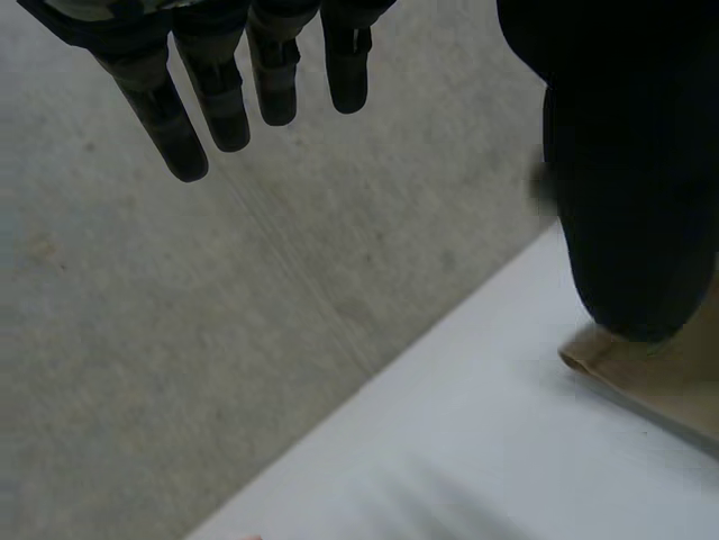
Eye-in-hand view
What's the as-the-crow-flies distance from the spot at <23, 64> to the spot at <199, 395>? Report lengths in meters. 0.48 m
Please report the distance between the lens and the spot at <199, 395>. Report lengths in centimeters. 59 cm
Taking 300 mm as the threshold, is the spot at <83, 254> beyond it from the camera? yes
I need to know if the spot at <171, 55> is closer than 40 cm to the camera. no
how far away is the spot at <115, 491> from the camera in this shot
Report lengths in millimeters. 553 mm
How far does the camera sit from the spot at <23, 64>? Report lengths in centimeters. 56 cm
